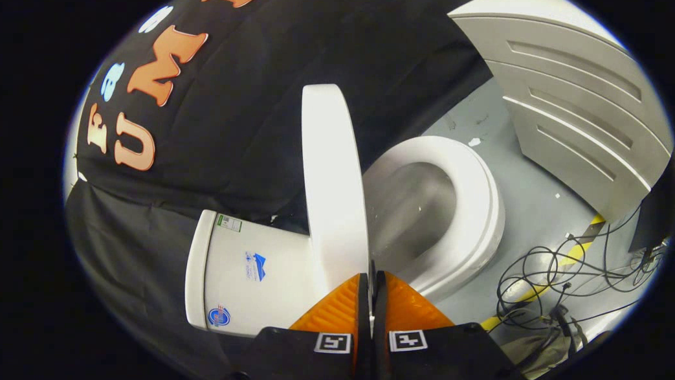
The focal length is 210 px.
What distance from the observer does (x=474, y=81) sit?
2.512ft

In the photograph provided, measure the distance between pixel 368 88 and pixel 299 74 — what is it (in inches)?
11.36

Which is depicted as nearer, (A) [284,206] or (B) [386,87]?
(B) [386,87]

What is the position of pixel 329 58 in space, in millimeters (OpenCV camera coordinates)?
(-55, -559, 648)

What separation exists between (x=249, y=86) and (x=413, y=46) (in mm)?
673

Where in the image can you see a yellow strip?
[575,250]

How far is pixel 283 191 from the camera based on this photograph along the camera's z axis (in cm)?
114.6

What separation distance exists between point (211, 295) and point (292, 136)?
76.8cm

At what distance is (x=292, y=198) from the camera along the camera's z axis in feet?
3.937

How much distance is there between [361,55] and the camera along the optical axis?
653 millimetres

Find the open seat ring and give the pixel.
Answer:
[485,210]

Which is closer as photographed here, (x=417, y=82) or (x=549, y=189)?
(x=549, y=189)

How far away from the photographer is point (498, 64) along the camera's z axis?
21.1 cm

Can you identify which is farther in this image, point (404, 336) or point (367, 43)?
point (367, 43)

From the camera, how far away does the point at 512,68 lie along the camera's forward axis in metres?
0.187

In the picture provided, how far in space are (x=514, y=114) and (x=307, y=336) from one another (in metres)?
0.524

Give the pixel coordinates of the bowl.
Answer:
[413,210]

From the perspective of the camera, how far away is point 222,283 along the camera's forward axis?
0.345 metres

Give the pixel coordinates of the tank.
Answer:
[249,274]

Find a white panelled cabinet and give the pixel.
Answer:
[578, 111]

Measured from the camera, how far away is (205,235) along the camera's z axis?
0.418 metres

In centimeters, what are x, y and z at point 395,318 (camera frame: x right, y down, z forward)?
(2.6, 7.3, 8.4)

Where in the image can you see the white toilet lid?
[332, 183]
